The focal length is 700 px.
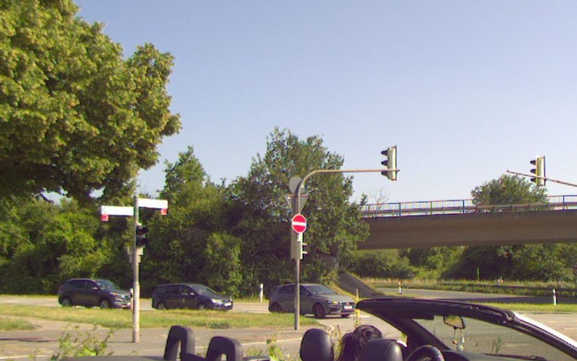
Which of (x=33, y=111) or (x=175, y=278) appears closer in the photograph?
(x=33, y=111)

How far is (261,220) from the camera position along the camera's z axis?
49093 millimetres

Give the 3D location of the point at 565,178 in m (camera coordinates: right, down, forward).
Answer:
(12.07, -0.08, 30.13)

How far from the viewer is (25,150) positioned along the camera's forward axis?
19146mm

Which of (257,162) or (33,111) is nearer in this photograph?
(33,111)

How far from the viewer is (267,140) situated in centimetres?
5072

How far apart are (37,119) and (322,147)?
116 ft

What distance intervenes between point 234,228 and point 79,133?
3075 centimetres

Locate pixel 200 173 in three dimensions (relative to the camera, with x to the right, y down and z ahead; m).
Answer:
(-6.80, -0.47, 55.11)

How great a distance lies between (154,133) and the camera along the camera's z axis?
2167cm

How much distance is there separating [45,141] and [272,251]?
3125cm

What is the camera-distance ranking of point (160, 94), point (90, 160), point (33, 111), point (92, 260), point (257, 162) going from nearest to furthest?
point (33, 111) < point (90, 160) < point (160, 94) < point (257, 162) < point (92, 260)

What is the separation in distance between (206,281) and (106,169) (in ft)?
83.4

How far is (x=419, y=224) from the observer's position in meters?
57.8

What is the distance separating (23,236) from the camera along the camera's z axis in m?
57.9

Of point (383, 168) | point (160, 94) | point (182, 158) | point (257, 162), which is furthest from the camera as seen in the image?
point (182, 158)

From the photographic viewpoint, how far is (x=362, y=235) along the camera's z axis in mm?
59119

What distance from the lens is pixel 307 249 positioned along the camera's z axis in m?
53.3

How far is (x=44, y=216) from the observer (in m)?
58.6

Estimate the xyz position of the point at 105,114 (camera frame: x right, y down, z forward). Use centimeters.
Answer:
(-509, -172, 2008)

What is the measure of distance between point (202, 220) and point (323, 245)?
952cm

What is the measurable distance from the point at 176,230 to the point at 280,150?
926 cm

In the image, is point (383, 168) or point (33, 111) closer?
point (33, 111)
